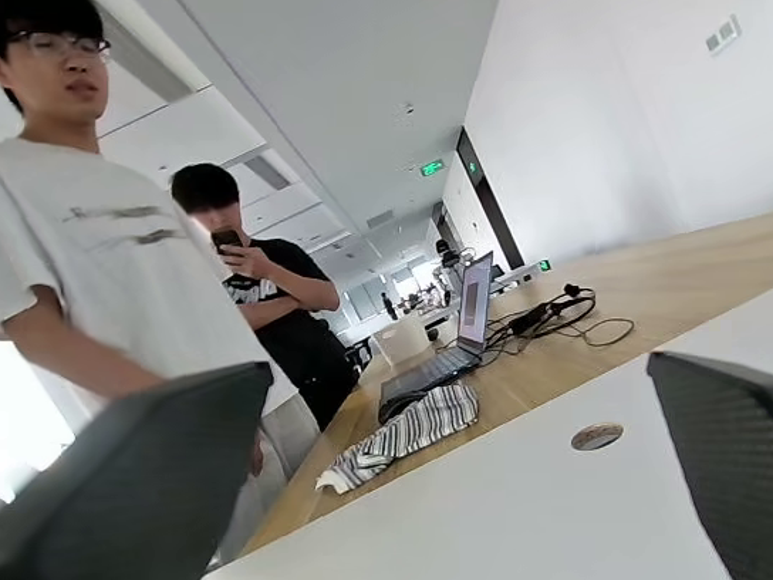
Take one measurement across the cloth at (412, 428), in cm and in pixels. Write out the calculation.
Physical span ≈ 28.7 cm
Edge pixels: (317, 481), (474, 395)
Span in the image = √((474 − 317)² + (481 − 395)²) = 179 px
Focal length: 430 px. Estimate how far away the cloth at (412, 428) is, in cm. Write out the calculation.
Distance from the camera = focal length × physical span ÷ span in the image = 430 × 28.7 ÷ 179 = 68.9 cm
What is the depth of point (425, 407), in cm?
73.8
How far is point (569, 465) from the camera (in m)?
0.40
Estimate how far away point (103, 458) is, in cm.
5.4
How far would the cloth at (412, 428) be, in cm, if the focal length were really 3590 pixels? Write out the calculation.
Distance from the camera = focal length × physical span ÷ span in the image = 3590 × 28.7 ÷ 179 = 575.6 cm
